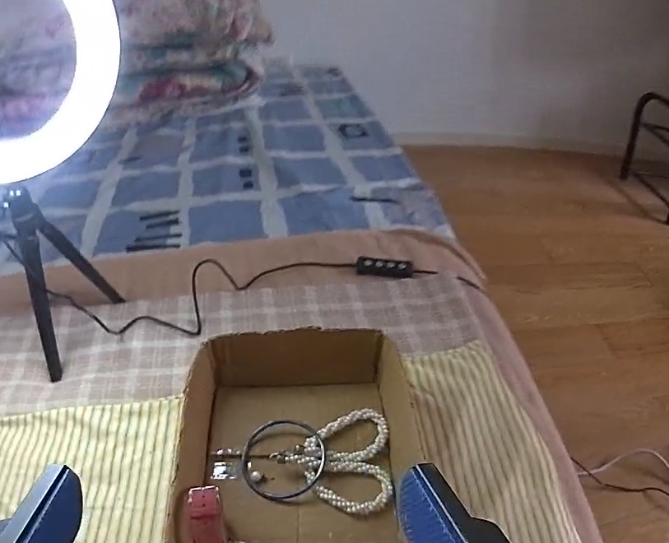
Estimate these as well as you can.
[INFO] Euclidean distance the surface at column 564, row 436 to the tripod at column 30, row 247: 87.4 cm
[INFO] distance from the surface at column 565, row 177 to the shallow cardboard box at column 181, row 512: 173.5 cm
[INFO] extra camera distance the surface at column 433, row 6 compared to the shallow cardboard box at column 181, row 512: 120.1 cm
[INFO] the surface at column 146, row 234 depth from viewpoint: 71.6 cm
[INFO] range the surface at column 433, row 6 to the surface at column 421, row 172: 57.5 cm
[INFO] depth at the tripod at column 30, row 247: 44.2 cm
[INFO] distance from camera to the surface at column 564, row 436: 81.5 cm
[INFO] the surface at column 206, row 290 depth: 58.3 cm
